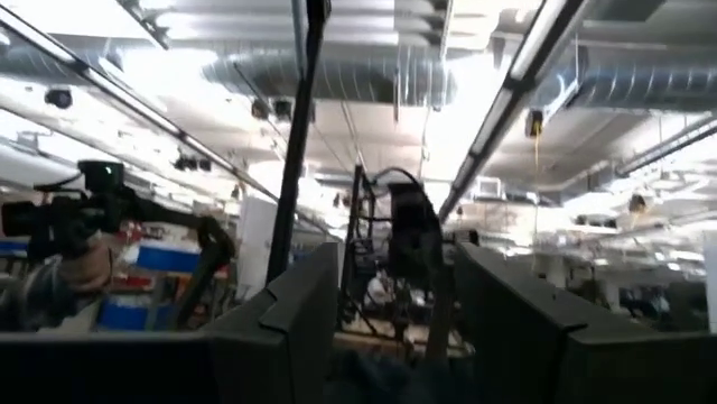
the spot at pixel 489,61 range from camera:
8.3 feet.
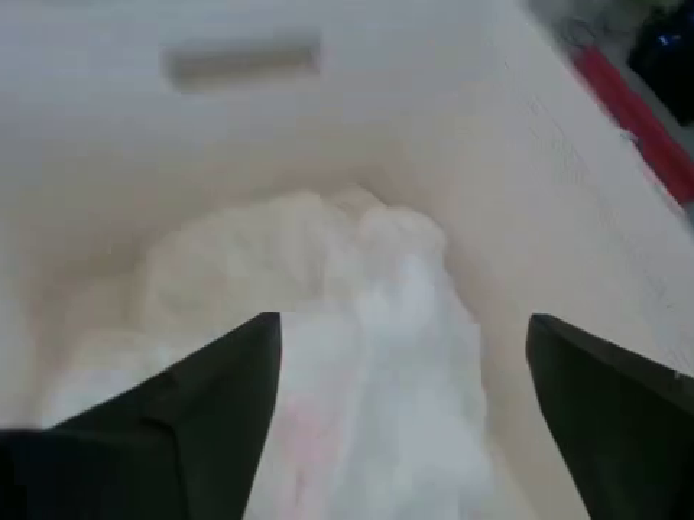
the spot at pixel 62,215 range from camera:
0.8 feet.
